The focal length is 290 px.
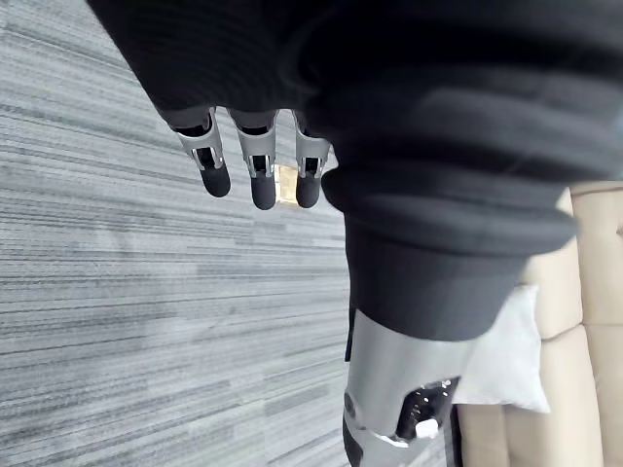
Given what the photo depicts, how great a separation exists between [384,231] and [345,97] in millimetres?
29

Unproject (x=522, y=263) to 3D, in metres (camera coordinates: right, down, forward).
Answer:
(0.049, 0.005, 0.070)

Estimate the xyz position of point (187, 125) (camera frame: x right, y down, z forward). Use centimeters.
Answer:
(-5.1, -4.5, 11.3)

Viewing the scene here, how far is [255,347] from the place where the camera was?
661 millimetres

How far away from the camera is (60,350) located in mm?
450

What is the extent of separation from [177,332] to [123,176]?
301mm

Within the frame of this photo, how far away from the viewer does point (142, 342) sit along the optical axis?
0.52 m

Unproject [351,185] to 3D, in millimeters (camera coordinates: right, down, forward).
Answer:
(8, -13, 67)

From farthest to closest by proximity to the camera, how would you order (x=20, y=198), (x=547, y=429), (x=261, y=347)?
(x=547, y=429) → (x=261, y=347) → (x=20, y=198)

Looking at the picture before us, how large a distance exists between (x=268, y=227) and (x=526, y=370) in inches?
36.14

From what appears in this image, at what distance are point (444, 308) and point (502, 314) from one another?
1.06 metres

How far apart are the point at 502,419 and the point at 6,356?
1.39m

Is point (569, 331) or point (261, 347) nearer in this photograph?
point (261, 347)

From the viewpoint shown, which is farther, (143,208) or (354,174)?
(143,208)

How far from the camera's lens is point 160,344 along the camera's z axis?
0.54 meters

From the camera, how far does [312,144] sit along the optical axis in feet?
0.43

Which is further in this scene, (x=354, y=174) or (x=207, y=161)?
(x=207, y=161)

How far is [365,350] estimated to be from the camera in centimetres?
8.2

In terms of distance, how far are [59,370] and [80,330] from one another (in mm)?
61

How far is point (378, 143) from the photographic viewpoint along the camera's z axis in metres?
0.06

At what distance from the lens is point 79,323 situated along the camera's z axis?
1.538ft

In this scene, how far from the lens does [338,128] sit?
65mm

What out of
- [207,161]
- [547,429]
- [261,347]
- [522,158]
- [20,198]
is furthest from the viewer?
[547,429]
